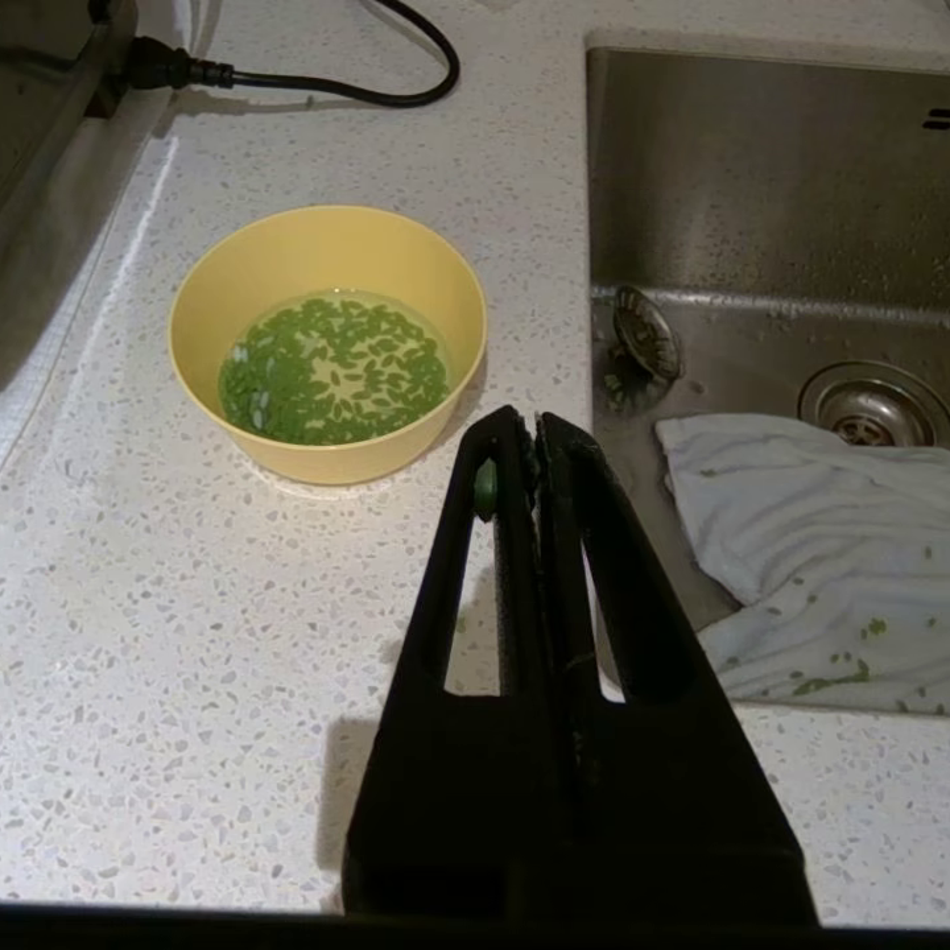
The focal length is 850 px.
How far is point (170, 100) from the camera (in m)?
0.414
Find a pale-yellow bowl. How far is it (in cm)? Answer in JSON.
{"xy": [319, 248], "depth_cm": 32.2}
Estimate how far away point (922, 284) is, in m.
0.534
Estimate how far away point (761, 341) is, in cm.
54.3
